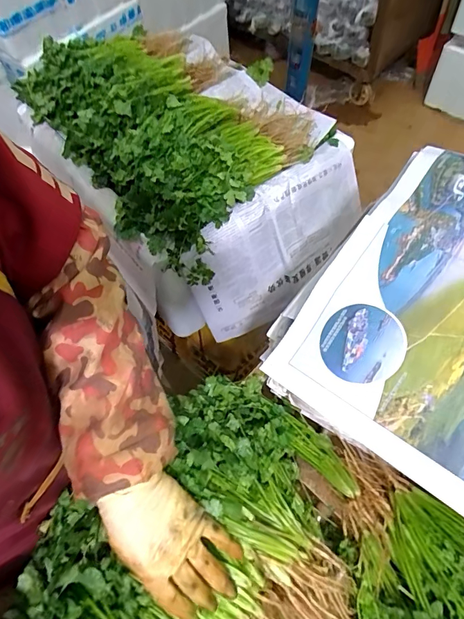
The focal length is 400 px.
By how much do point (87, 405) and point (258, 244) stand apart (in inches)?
15.60

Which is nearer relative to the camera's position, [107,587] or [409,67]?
[107,587]

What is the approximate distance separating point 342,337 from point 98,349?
22.8 cm

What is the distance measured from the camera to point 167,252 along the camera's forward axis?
581 millimetres

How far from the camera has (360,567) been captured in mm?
442

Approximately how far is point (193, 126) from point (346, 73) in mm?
1807

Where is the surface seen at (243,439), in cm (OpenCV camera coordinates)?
(1.3, 15.3, 46.7)

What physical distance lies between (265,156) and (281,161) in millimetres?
35

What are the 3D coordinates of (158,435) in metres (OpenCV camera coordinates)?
(-0.071, 0.120, 0.379)

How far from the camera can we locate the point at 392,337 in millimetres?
358

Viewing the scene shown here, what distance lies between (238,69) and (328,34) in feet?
4.983

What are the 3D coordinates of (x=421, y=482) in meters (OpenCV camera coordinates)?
(0.150, 0.136, 0.312)

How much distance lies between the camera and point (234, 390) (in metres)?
0.547

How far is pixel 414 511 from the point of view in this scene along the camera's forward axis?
16.17 inches

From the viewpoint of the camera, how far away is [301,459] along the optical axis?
517 millimetres

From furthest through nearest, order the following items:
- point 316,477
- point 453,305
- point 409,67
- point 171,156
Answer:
1. point 409,67
2. point 171,156
3. point 316,477
4. point 453,305

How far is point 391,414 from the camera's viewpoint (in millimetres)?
336

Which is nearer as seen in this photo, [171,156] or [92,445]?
[92,445]

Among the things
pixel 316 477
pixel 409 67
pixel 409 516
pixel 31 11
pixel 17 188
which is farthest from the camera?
pixel 409 67

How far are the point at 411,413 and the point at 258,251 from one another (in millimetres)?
398

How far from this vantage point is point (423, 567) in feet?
1.267

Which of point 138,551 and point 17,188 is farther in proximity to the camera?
point 138,551

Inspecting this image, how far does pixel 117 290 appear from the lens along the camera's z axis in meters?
0.392
